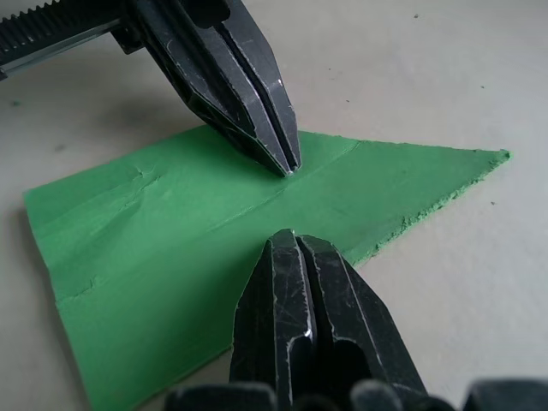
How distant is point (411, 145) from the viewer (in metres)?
0.125

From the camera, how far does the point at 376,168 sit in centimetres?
12.2

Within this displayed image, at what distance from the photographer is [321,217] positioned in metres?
0.108

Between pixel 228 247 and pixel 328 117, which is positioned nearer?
pixel 228 247

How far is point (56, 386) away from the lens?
88mm

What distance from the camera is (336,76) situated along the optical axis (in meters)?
0.152

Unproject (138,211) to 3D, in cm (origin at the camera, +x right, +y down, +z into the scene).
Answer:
(-4.5, 0.3, 11.0)

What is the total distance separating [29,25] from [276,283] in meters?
0.109

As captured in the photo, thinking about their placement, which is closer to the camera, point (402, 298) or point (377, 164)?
point (402, 298)

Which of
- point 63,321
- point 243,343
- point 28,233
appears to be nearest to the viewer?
point 243,343

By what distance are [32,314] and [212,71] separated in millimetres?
93

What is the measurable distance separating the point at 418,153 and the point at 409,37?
0.276ft

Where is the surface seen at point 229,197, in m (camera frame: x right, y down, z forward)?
(-0.016, -0.002, 0.115)

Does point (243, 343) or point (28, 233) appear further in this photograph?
point (28, 233)

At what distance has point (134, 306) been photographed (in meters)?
0.092

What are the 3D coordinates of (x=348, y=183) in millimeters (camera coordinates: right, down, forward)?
(26, -7, 120)

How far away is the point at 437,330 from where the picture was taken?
93 millimetres

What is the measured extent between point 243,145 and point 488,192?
8.7 cm

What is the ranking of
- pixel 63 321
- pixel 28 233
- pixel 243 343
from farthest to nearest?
1. pixel 28 233
2. pixel 63 321
3. pixel 243 343

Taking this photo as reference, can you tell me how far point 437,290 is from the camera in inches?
3.91

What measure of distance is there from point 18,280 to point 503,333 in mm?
148

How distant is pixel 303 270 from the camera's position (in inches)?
2.87

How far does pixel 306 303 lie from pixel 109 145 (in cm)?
10.9
